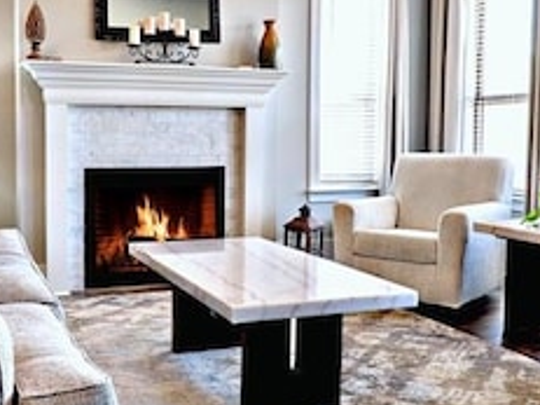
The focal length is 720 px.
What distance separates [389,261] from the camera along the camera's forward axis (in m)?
4.48

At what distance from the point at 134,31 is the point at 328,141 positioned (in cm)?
188

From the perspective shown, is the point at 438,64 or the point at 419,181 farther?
the point at 438,64

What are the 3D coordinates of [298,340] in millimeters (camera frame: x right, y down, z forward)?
(95, 534, 2846)

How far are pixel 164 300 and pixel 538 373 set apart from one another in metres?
2.17

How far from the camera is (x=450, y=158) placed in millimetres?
4911

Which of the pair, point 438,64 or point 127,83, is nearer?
point 127,83

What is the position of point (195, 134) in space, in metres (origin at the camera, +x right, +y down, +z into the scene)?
(-0.55, -0.49, 5.06)

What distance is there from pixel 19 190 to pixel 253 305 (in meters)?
2.83

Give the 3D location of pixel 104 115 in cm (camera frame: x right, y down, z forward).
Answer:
(-114, -59, 475)

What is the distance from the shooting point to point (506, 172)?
15.3 feet

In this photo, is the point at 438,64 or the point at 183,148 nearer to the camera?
the point at 183,148

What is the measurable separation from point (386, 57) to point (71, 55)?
2.58m

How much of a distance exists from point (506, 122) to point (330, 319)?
335 cm

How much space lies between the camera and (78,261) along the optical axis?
4.74m

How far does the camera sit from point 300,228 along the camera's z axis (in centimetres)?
509

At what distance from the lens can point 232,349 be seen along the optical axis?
3484mm

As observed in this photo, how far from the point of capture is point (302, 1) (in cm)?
567

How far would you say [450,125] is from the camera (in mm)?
5856

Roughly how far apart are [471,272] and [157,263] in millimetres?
2013

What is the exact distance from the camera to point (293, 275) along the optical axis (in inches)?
116
